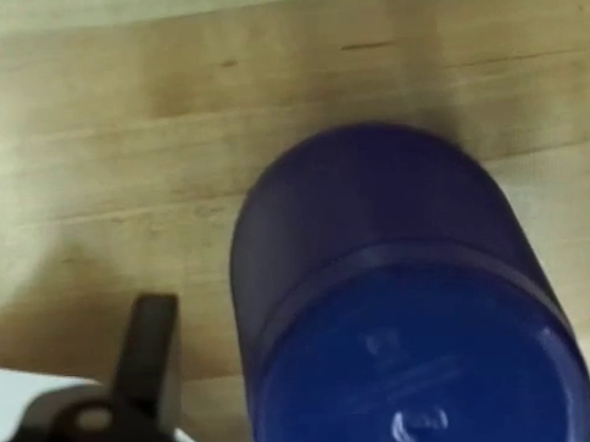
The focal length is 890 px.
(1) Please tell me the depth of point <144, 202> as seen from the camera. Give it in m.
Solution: Around 0.249 m.
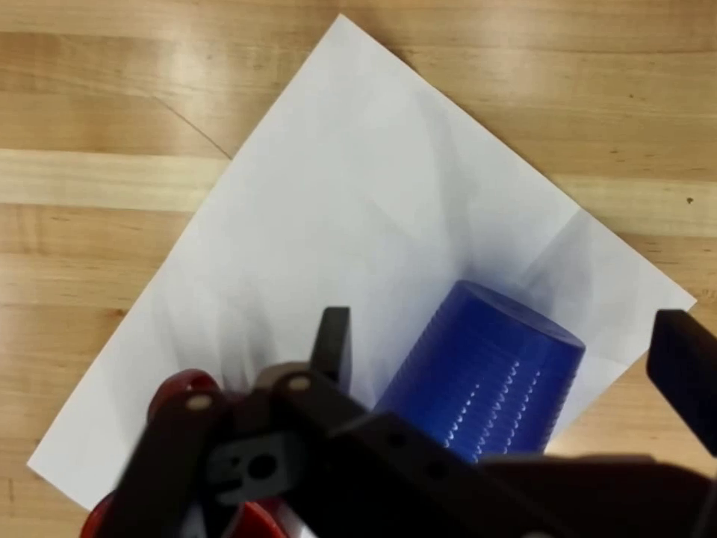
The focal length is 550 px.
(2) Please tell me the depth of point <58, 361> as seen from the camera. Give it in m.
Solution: Around 0.307 m.
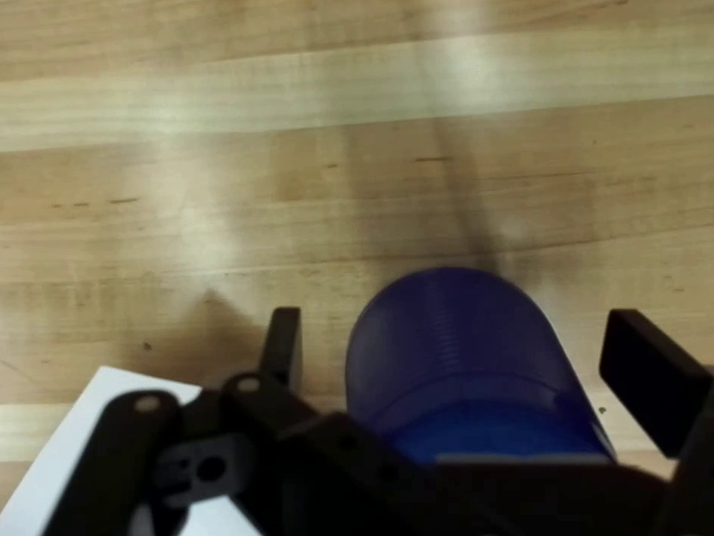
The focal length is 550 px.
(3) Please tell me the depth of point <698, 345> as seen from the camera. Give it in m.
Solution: Around 0.206 m.
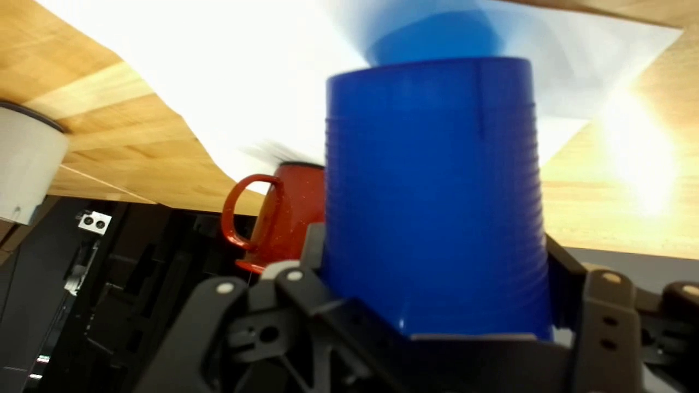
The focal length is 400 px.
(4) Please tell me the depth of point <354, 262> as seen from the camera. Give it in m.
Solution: Around 0.117 m.
